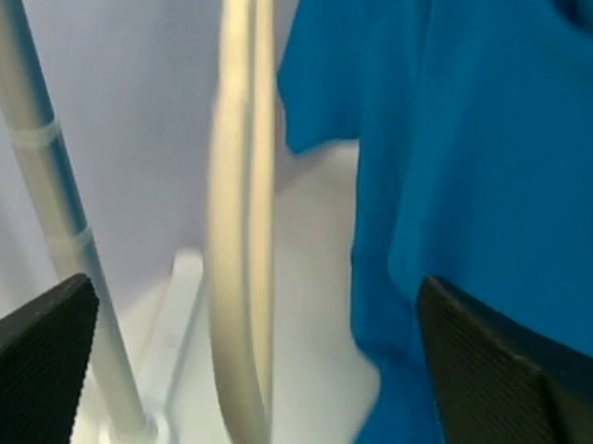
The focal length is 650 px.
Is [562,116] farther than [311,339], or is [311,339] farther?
[311,339]

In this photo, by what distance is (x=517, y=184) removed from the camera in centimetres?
30.3

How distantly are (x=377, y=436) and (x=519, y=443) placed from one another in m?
0.403

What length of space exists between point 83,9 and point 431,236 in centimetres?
26.3

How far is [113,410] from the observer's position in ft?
1.431

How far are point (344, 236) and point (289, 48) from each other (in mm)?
228

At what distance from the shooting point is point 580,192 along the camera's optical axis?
26.2cm

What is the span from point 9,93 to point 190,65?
26.9cm

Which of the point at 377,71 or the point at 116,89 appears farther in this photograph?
the point at 116,89

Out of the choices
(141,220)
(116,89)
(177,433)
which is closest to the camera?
(116,89)

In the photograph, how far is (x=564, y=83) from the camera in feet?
0.814

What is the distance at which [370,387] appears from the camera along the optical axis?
20.81 inches

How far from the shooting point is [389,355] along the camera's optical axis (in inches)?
20.92

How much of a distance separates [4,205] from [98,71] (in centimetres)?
11.3

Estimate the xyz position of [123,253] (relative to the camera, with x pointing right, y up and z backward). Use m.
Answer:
(-0.149, -0.027, -0.548)

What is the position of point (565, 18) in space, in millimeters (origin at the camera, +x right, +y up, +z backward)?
(105, 80, -255)

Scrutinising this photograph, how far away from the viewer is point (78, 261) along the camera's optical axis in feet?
1.042

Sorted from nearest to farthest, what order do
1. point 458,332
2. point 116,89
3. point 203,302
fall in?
point 458,332 < point 116,89 < point 203,302

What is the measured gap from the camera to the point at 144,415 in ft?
1.606

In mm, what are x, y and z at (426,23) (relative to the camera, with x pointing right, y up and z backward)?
(67, 102, -331)

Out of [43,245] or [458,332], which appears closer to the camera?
[458,332]

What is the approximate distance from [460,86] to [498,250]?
8.9cm

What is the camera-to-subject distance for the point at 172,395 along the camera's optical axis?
0.521 m
